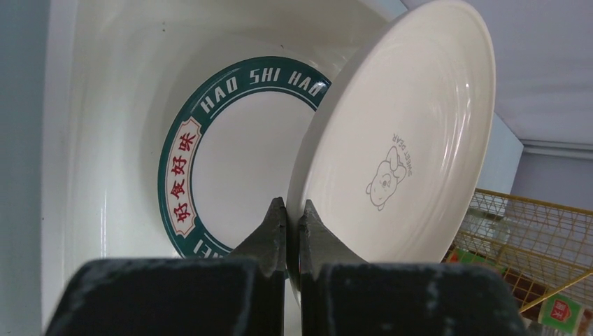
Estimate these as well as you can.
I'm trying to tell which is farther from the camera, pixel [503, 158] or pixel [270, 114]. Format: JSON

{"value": "pixel [503, 158]"}

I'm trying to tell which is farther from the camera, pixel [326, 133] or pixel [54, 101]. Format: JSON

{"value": "pixel [54, 101]"}

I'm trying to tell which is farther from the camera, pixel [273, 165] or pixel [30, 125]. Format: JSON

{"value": "pixel [273, 165]"}

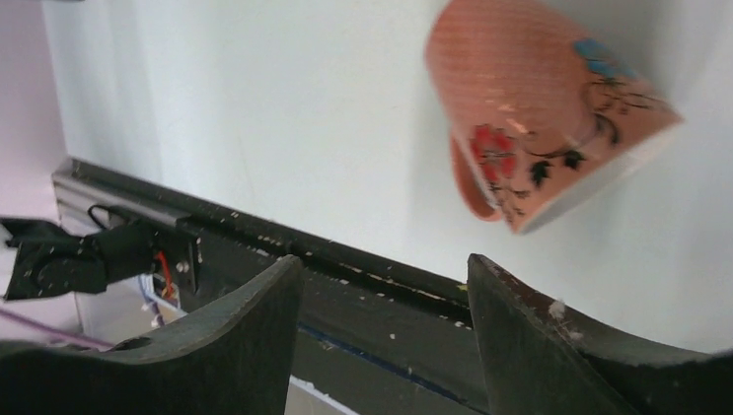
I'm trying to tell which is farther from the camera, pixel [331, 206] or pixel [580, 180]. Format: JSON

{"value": "pixel [331, 206]"}

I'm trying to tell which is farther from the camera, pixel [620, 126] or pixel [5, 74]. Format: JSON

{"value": "pixel [5, 74]"}

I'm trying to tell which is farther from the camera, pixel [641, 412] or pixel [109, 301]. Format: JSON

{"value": "pixel [109, 301]"}

